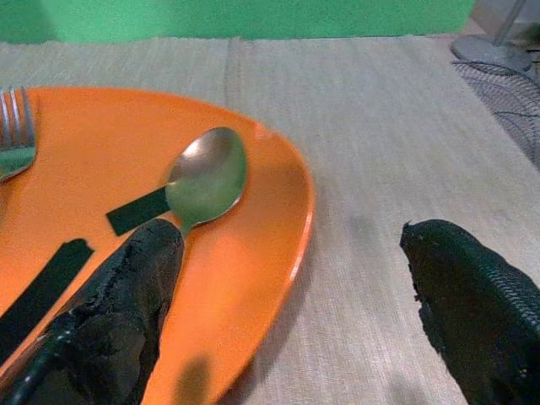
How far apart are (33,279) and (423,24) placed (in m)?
0.34

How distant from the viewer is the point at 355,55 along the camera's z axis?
0.971ft

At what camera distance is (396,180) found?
0.671ft

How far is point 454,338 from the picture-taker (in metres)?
0.08

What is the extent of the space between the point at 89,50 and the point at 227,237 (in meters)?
0.23

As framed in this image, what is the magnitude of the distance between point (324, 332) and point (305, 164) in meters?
0.10

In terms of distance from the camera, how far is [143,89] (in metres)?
0.26

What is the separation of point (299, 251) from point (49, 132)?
18.2cm

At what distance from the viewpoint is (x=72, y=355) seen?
0.06 metres

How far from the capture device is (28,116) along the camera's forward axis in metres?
0.23

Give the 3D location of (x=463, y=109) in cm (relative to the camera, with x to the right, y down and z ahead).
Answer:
(14.3, -6.7, 25.2)

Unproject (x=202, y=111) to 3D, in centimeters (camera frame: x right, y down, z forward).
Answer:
(-4.7, -6.1, 23.4)

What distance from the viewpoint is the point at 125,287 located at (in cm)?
6.8

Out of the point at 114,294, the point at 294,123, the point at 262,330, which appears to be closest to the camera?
the point at 114,294

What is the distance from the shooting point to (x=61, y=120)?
0.758 ft

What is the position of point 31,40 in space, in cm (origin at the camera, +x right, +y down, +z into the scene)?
(-20.4, -13.6, 28.9)

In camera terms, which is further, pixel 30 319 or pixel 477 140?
pixel 477 140

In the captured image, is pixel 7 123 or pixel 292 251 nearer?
pixel 292 251

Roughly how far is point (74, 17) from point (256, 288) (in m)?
0.27

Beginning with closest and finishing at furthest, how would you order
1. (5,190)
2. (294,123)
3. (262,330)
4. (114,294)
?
(114,294) < (262,330) < (5,190) < (294,123)

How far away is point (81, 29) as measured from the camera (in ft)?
0.94

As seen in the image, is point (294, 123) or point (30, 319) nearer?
point (30, 319)

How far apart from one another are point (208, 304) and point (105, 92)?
0.593ft
